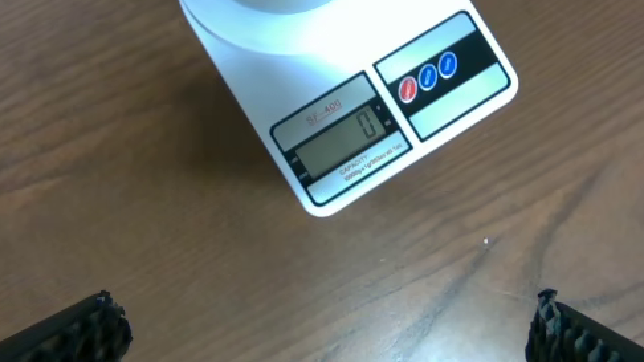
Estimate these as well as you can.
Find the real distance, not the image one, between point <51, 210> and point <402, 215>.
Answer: Around 221 mm
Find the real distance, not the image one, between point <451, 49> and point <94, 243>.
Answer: Around 250 mm
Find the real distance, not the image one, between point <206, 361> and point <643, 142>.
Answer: Around 301 mm
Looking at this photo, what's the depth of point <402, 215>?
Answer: Around 264 mm
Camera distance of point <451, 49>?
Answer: Around 256 mm
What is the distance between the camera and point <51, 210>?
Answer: Around 275 mm
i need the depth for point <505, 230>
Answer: Around 260 mm
